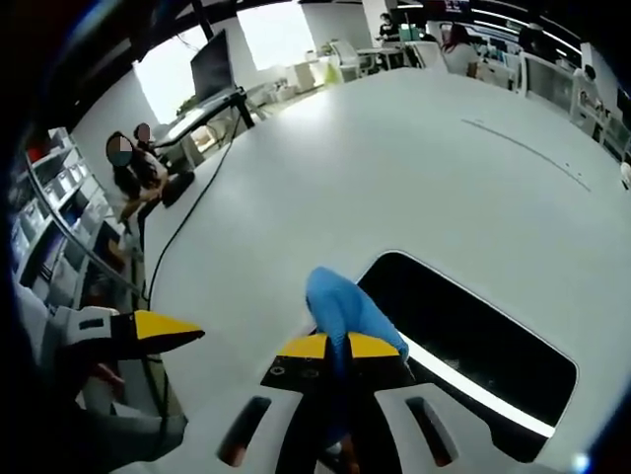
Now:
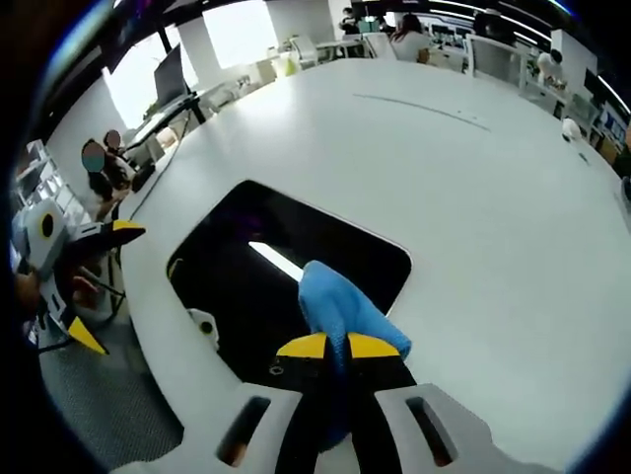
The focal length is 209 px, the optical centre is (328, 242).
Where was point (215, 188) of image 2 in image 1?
[325, 250]
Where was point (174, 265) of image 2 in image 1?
hidden
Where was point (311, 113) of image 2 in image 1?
[431, 139]
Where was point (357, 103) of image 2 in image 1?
[479, 136]
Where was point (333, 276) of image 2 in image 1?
moved
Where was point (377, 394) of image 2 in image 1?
on the gripper
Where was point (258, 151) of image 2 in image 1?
[386, 192]
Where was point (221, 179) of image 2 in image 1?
[331, 232]
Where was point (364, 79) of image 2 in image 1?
[457, 99]
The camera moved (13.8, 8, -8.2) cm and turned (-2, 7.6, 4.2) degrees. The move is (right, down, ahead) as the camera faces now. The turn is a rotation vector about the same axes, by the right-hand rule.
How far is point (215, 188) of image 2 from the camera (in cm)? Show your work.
Same point in image 1: (325, 250)
Lens distortion: too large to triangulate
Depth by eye ≈ 26.4 cm
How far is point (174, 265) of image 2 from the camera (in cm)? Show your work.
Same point in image 1: hidden, so can't triangulate
Depth by eye ≈ 19.7 cm
